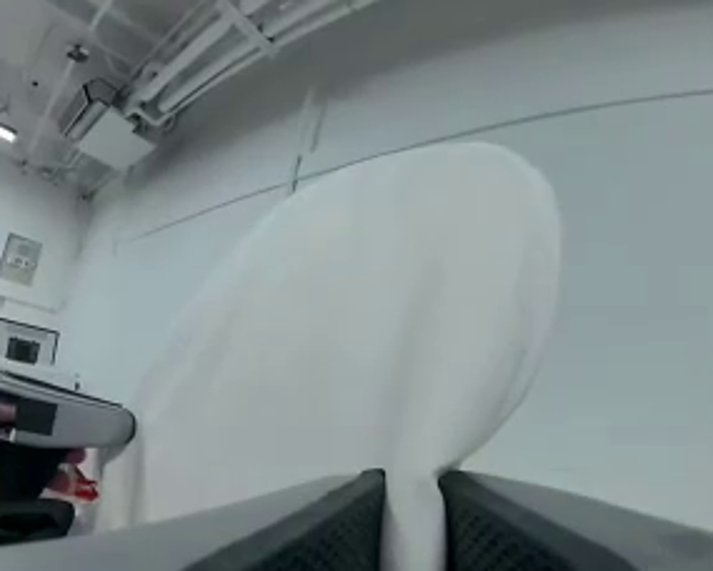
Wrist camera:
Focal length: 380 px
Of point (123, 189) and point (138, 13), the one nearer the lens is point (138, 13).
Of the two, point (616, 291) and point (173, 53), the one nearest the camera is point (616, 291).
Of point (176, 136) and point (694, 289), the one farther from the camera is point (176, 136).
